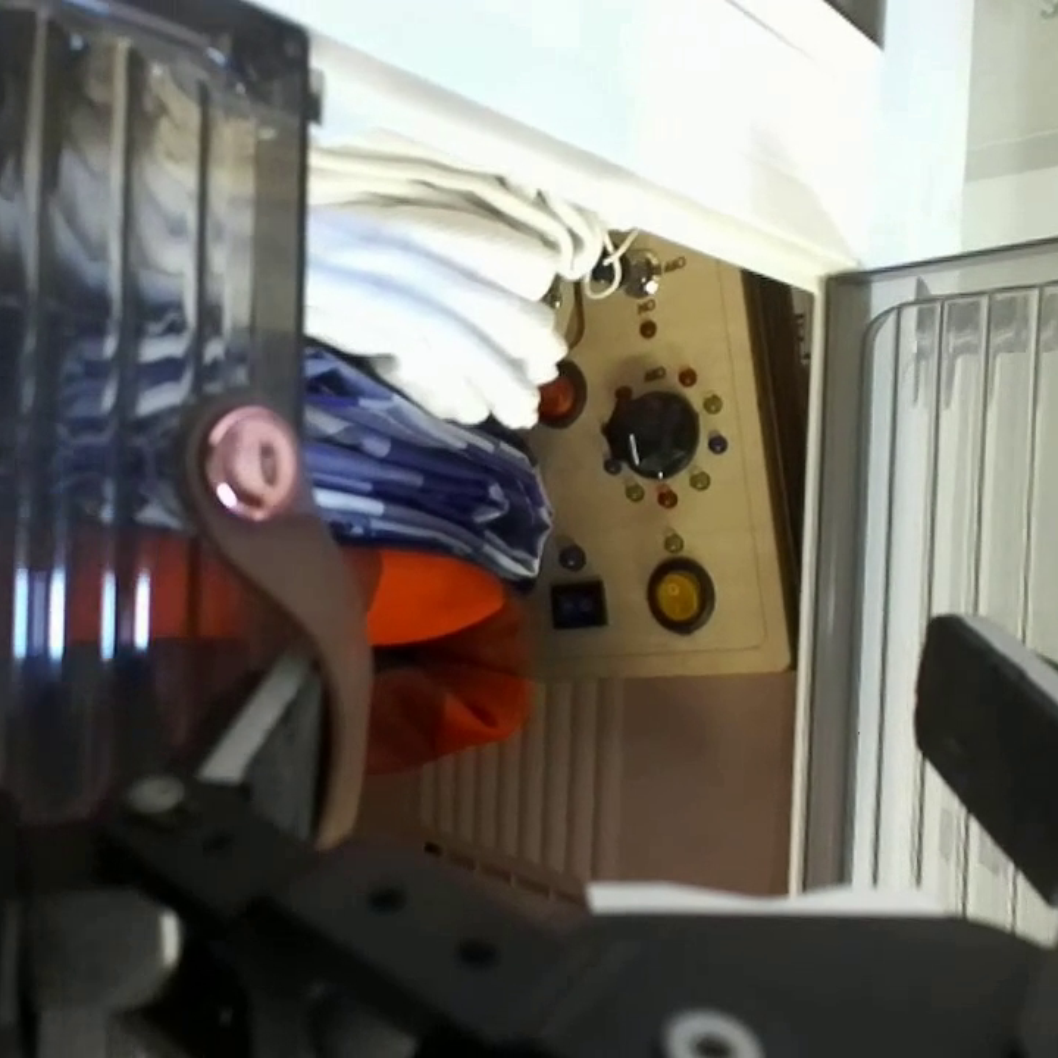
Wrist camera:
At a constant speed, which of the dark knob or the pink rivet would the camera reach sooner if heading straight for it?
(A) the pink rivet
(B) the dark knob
(A) the pink rivet

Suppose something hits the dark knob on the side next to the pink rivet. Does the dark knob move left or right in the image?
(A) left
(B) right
(B) right

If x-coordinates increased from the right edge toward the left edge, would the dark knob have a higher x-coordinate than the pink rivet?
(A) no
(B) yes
(A) no

